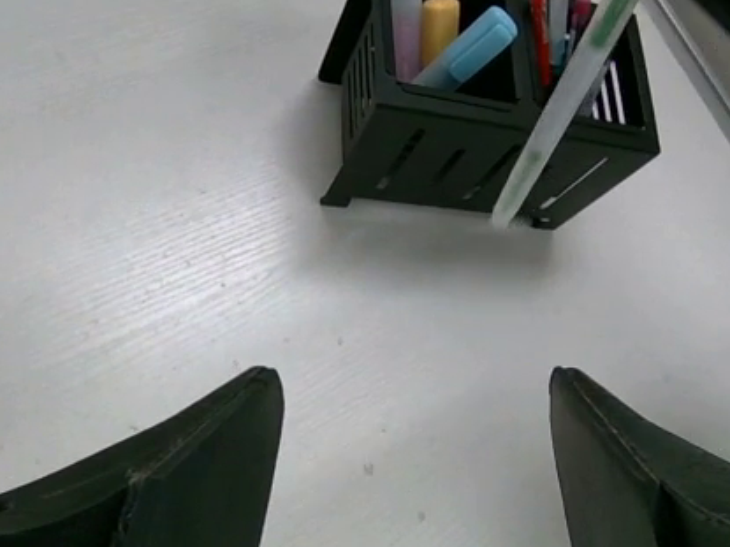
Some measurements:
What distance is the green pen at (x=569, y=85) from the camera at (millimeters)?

223 mm.

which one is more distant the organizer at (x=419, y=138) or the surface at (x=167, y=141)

The surface at (x=167, y=141).

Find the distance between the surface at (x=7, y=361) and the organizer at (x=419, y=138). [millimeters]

260 mm.

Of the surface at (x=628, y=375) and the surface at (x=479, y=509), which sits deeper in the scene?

The surface at (x=628, y=375).

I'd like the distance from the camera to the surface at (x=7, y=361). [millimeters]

397 mm.

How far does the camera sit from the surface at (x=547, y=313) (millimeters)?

508 mm.

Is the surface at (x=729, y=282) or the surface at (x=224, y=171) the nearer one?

The surface at (x=224, y=171).

